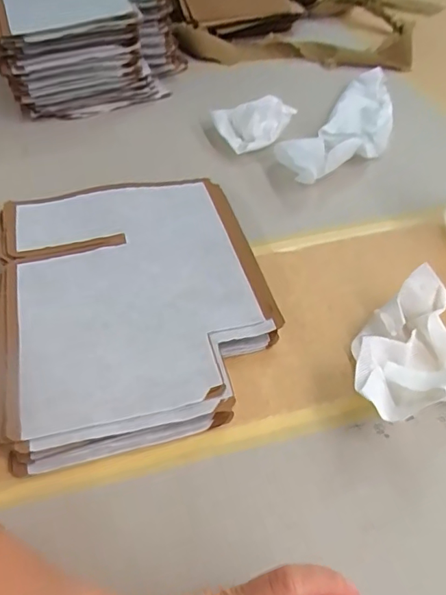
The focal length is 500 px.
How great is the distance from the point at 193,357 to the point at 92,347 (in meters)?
0.07

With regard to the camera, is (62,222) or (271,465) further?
(62,222)

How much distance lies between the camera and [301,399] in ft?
1.15

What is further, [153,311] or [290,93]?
[290,93]

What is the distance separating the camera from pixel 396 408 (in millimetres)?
325

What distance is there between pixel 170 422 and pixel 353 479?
0.398 ft

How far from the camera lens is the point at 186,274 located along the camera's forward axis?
1.336ft

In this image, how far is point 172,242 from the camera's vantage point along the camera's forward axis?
1.405 ft

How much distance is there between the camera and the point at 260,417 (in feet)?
1.12

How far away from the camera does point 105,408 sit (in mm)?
326

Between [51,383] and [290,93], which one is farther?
[290,93]

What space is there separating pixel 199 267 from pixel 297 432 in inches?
6.11

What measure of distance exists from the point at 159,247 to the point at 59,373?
5.33 inches

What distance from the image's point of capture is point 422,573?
0.932 feet

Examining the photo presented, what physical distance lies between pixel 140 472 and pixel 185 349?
0.09m

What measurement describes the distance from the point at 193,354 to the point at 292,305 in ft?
0.33

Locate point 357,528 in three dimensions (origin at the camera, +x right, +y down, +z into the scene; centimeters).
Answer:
(8.0, 13.9, 29.9)

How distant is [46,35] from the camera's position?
53.4cm

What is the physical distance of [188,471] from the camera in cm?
31.6

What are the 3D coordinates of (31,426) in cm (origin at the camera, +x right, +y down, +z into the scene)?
(-12.3, 8.2, 31.6)

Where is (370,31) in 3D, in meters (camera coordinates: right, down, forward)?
(0.217, -0.391, 0.767)

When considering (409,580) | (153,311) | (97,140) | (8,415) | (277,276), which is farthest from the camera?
(97,140)

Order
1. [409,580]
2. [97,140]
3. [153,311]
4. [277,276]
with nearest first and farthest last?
[409,580], [153,311], [277,276], [97,140]
